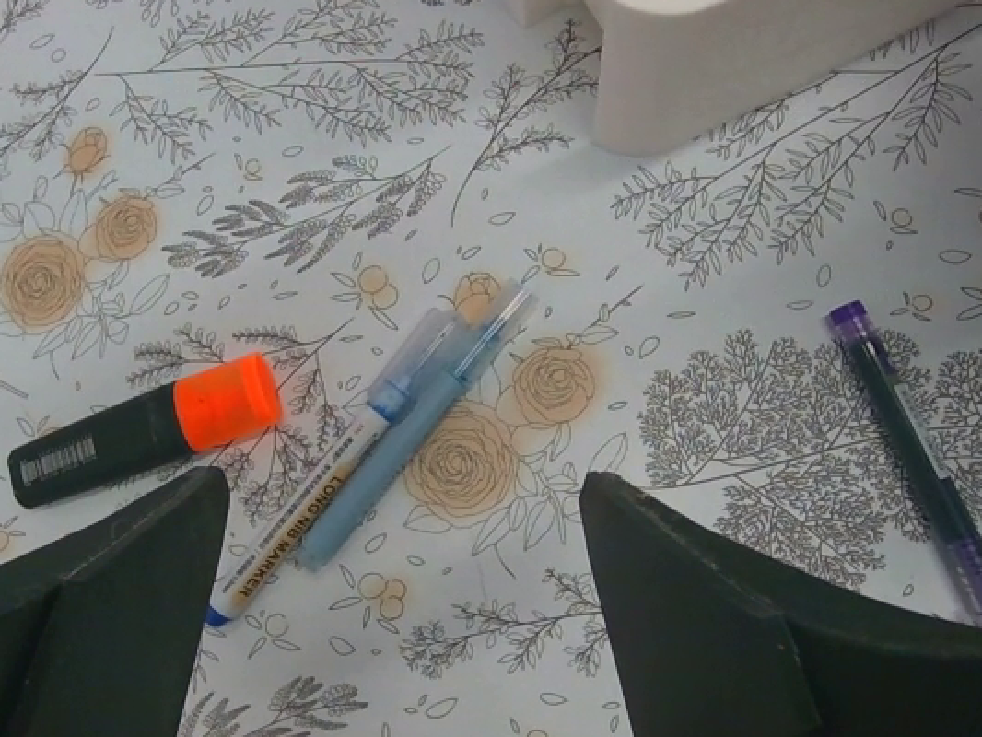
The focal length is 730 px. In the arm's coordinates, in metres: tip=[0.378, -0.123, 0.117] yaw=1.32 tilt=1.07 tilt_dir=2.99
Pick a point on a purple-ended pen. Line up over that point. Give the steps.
Purple-ended pen: at (933, 489)
Going straight down, the gripper lands at: (454, 505)
Offset right in the image ~ 0.143 m
Offset up in the image ~ 0.003 m
Image right, in the arm's axes = (cos(yaw), sin(yaw)) = (cos(1.32), sin(1.32)) = (0.248, 0.969)
Image up, in the arm's axes = (-sin(yaw), cos(yaw)) = (-0.969, 0.248)
Move = offset right * image right + offset up * image up = 0.143 * (0.248, 0.969) + 0.003 * (-0.969, 0.248) = (0.033, 0.139) m
Goal = tip + move = (0.378, -0.123) + (0.033, 0.139) = (0.411, 0.016) m
Length of the move = sqrt(0.033**2 + 0.139**2) = 0.143 m
Lined up before moving (within 0.02 m)? 0.143 >= 0.02, so no
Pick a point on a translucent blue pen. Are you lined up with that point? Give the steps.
Translucent blue pen: at (470, 350)
Going straight down, the gripper lands at: (454, 505)
Offset right in the image ~ 0.007 m
Offset up in the image ~ 0.050 m
Image right, in the arm's axes = (cos(yaw), sin(yaw)) = (cos(1.32), sin(1.32)) = (0.248, 0.969)
Image up, in the arm's axes = (-sin(yaw), cos(yaw)) = (-0.969, 0.248)
Move = offset right * image right + offset up * image up = 0.007 * (0.248, 0.969) + 0.050 * (-0.969, 0.248) = (-0.047, 0.019) m
Goal = tip + move = (0.378, -0.123) + (-0.047, 0.019) = (0.331, -0.104) m
Length of the move = sqrt((-0.047)**2 + 0.019**2) = 0.051 m
Lined up (within 0.02 m)? 0.051 >= 0.02, so no
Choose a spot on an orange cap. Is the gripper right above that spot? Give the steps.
Orange cap: at (225, 402)
Going straight down, the gripper lands at: (454, 505)
Offset right in the image ~ -0.077 m
Offset up in the image ~ 0.034 m
Image right, in the arm's axes = (cos(yaw), sin(yaw)) = (cos(1.32), sin(1.32)) = (0.248, 0.969)
Image up, in the arm's axes = (-sin(yaw), cos(yaw)) = (-0.969, 0.248)
Move = offset right * image right + offset up * image up = -0.077 * (0.248, 0.969) + 0.034 * (-0.969, 0.248) = (-0.052, -0.066) m
Goal = tip + move = (0.378, -0.123) + (-0.052, -0.066) = (0.326, -0.189) m
Length of the move = sqrt((-0.052)**2 + (-0.066)**2) = 0.084 m
Lined up (within 0.02 m)? 0.084 >= 0.02, so no
